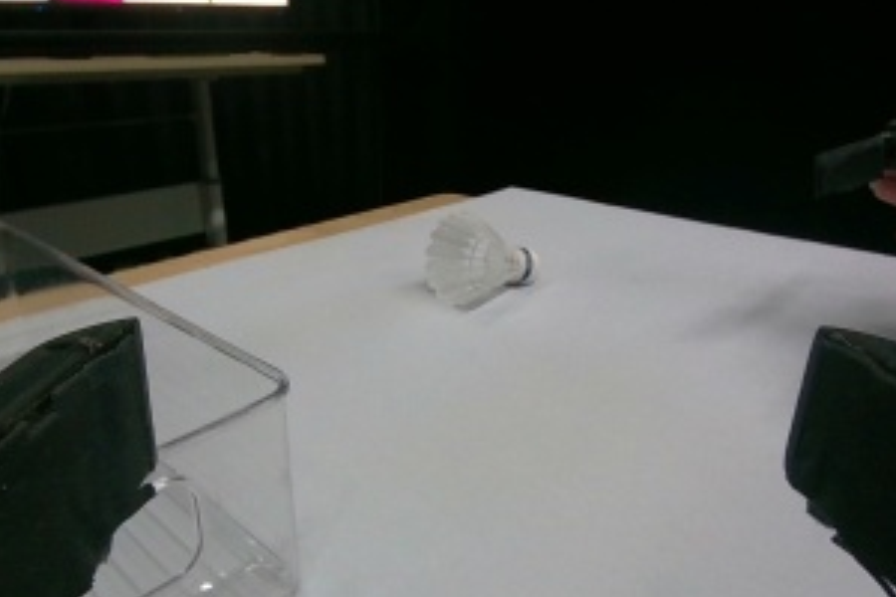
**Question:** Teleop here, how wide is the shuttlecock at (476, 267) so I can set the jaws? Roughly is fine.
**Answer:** ~6 cm.

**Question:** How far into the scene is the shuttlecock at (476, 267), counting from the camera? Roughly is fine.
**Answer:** ~45 cm.

